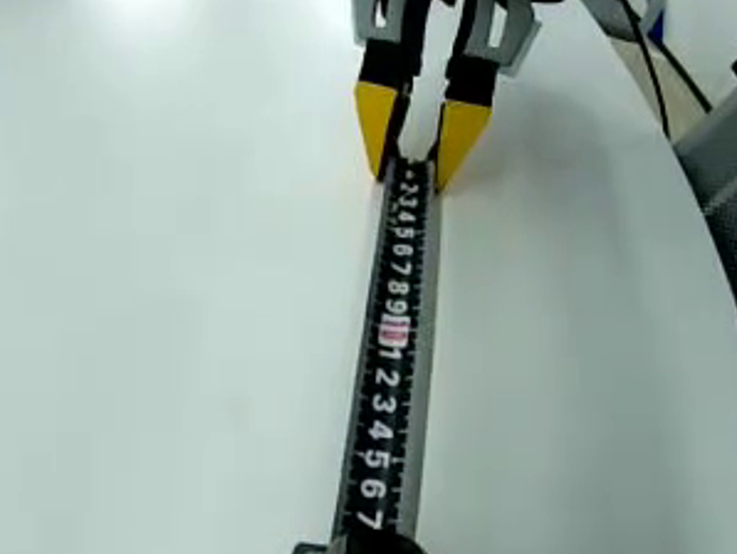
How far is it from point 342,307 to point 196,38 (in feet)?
1.06

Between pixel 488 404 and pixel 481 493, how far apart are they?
3.6 centimetres

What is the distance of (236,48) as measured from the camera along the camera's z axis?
387mm

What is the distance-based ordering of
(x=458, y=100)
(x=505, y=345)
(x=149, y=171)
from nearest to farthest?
(x=505, y=345) → (x=458, y=100) → (x=149, y=171)

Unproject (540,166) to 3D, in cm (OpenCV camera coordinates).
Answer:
(9.9, -6.8, 29.3)

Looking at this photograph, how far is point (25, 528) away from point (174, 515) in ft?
0.21

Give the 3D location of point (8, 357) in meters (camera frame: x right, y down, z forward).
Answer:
(-0.165, 0.027, 0.197)

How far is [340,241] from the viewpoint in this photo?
0.798 ft

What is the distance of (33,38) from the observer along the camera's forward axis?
0.47 metres

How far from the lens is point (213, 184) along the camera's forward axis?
0.886 feet

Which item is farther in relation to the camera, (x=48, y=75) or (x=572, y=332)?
(x=48, y=75)

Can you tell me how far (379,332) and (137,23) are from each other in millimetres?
439

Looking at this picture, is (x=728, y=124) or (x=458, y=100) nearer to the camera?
(x=458, y=100)

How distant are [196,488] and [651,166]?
32.6cm

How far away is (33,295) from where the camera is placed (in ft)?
0.72

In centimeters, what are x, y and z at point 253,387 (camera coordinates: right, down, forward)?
(-4.4, 4.1, 19.2)

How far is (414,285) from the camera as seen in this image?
22.3 centimetres

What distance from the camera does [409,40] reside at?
0.796 ft

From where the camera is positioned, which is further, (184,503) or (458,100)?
(458,100)

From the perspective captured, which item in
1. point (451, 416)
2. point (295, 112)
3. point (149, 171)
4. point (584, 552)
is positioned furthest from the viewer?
point (295, 112)

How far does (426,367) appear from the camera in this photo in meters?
0.20

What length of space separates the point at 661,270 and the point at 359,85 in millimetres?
179

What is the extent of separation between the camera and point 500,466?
0.18 meters
